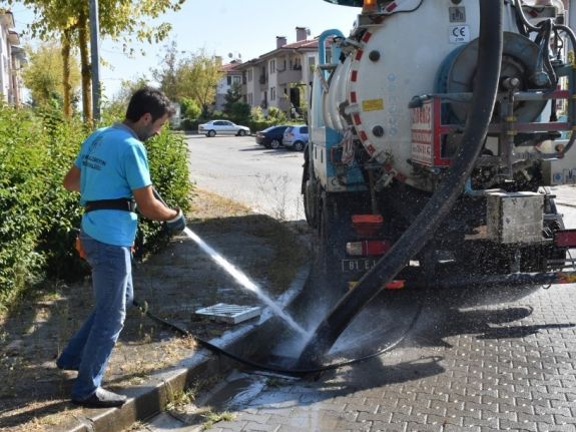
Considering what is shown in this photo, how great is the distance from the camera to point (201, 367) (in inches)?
183

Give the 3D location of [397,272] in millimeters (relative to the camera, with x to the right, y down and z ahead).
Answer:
(813, 417, 4846)

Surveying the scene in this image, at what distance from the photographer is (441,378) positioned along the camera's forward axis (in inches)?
184

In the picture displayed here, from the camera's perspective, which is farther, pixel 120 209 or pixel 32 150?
pixel 32 150

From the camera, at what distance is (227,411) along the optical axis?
13.8 ft

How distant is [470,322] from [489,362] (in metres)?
1.10

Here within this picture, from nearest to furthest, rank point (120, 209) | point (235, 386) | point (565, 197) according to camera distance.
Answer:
point (120, 209) → point (235, 386) → point (565, 197)

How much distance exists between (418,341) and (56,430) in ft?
10.3

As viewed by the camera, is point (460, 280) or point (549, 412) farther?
point (460, 280)

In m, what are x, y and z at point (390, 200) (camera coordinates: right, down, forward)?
(1.00, -0.15, 6.36)

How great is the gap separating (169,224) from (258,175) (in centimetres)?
1716

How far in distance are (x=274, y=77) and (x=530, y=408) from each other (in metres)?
66.4

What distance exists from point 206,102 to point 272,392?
69.3m

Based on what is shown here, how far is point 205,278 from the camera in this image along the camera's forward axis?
7135 mm

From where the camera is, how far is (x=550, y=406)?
13.5ft

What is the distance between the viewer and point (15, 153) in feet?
18.7

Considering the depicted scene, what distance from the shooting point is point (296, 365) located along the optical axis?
5.00 metres

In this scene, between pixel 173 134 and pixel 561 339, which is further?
pixel 173 134

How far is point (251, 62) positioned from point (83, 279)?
71415 millimetres

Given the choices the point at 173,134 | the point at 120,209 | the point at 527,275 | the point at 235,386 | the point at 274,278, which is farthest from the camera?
the point at 173,134

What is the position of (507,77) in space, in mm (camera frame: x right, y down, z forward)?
(1864, -1175, 5531)

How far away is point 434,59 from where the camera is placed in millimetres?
5763

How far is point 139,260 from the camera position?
314 inches
